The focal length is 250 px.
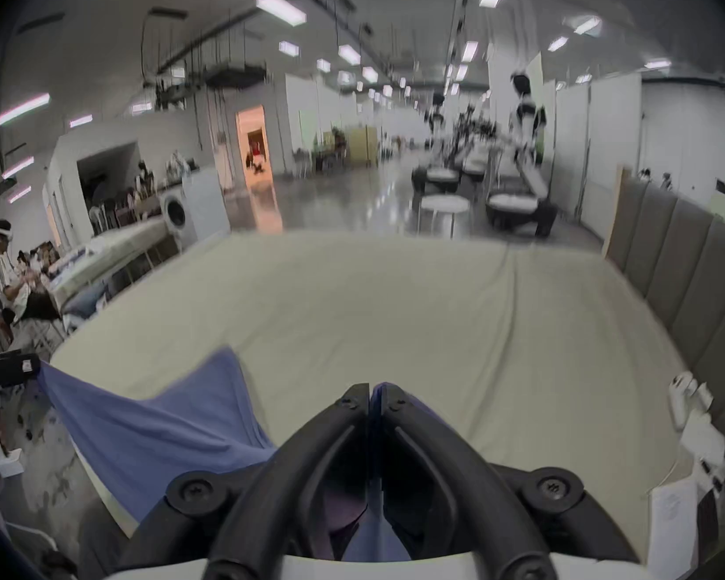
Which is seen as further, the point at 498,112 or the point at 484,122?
the point at 498,112

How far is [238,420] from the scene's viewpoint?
13.65 inches

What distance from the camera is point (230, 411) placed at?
357mm

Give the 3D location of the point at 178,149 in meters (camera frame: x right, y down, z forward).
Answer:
(-5.439, -4.026, 5.264)

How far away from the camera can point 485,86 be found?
519.2cm

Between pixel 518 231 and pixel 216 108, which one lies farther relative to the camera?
pixel 216 108

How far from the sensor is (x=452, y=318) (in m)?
0.532

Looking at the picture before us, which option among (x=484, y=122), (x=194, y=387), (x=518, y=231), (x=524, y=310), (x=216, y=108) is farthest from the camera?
(x=216, y=108)

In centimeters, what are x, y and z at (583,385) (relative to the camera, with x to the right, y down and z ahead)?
(40.4, 18.0, 31.9)

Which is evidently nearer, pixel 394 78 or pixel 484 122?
pixel 484 122

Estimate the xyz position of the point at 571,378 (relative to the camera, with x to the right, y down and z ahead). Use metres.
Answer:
(0.387, 0.168, 0.340)

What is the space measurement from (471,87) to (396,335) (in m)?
8.398

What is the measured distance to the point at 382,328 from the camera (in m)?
0.529

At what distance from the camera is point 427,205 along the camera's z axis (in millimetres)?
1428

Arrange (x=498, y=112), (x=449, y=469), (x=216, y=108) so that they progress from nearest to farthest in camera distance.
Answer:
(x=449, y=469) < (x=498, y=112) < (x=216, y=108)

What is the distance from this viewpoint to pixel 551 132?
262.6 cm

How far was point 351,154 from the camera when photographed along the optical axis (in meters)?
7.031

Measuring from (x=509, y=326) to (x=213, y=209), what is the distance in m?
3.109

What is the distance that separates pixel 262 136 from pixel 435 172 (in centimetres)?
576.8

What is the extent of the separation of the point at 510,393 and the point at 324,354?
13.68 inches

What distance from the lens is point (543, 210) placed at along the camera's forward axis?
6.033 ft

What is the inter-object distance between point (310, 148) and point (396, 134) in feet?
8.774

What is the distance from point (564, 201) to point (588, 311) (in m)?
3.351
